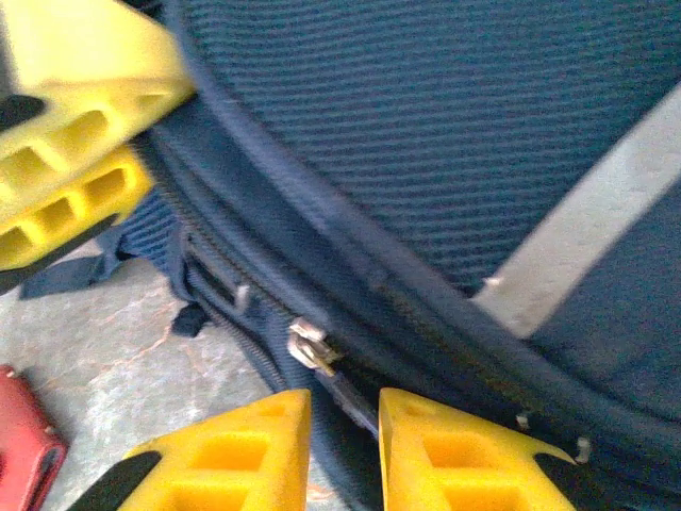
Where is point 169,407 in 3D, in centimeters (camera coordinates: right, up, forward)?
(-9.8, -8.7, 23.2)

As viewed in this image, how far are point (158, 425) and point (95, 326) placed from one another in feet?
0.330

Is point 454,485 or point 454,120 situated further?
point 454,120

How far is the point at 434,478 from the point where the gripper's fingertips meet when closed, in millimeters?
38

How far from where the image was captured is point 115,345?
0.272 m

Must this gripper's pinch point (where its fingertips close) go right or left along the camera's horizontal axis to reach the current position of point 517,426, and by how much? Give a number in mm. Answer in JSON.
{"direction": "right", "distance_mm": 34}

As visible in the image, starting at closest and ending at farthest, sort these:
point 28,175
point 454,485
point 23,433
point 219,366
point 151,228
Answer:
1. point 454,485
2. point 28,175
3. point 151,228
4. point 219,366
5. point 23,433

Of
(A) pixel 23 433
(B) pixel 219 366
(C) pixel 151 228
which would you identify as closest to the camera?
(C) pixel 151 228

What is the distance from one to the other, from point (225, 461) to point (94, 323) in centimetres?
26.9

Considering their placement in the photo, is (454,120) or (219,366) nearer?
(454,120)

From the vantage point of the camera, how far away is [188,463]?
0.062 metres

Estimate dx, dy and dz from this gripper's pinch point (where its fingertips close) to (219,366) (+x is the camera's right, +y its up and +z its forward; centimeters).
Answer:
(-6.7, -2.6, 12.8)

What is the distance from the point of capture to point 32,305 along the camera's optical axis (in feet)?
1.127

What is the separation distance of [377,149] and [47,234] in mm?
78

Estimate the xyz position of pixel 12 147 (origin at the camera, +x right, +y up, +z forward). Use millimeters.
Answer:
(-61, 19, 75)

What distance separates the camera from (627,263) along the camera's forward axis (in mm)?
76

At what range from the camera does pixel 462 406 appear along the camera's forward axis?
8.8 cm

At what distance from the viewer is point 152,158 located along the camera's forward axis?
9.9cm

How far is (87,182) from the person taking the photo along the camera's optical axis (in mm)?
98

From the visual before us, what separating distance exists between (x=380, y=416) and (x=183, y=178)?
0.071 m

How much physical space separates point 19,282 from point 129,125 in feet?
0.164

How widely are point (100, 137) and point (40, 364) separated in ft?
1.002

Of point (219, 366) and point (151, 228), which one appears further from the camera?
point (219, 366)

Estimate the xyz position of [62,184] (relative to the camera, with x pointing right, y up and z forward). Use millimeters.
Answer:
(-61, 15, 89)

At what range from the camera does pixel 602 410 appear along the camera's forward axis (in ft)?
0.243

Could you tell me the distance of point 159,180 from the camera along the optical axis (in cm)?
10.1

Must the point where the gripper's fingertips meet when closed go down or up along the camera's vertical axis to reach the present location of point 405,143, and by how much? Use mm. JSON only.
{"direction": "up", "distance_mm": 58}
